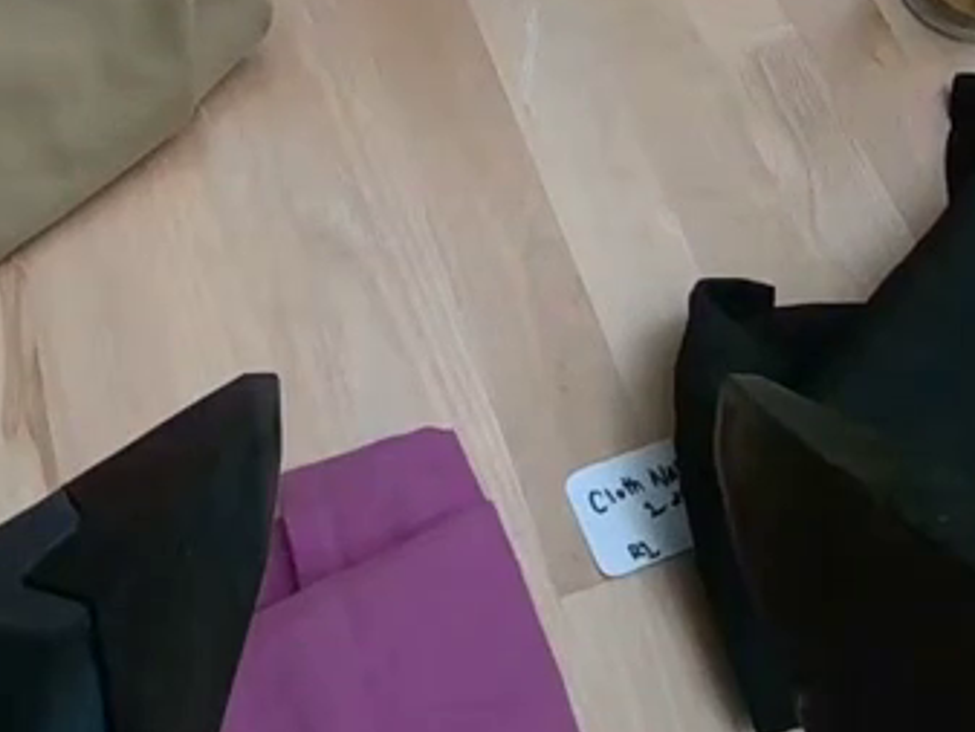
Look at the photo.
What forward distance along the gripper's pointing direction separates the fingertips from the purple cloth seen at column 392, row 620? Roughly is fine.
10 cm.
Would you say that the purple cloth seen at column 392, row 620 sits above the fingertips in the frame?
No.
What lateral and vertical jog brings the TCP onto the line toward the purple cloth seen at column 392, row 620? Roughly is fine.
Left: 2 cm, down: 12 cm.
